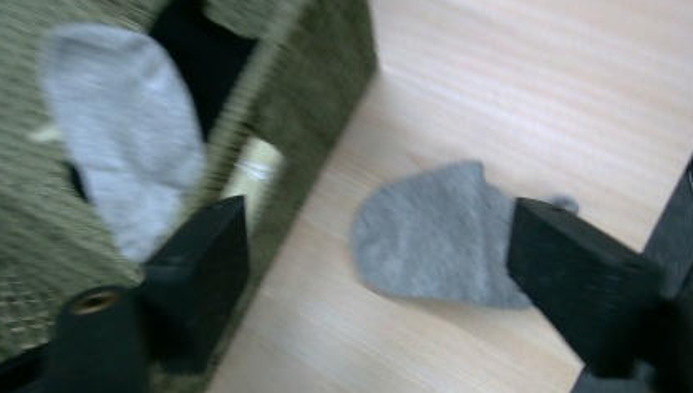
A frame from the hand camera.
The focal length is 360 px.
Checking: how far is the grey sock @ (438, 237) from the spot at pixel (385, 354)? Use mm. 80
Checking: how far is the spot at pixel (115, 121) from the spot at pixel (413, 45)? Use mm. 192
Checking: how far is the spot at pixel (115, 73) from the spot at pixel (609, 148)? Use mm. 296
Checking: how far is the spot at pixel (392, 277) from the spot at pixel (460, 105)? Use mm. 118
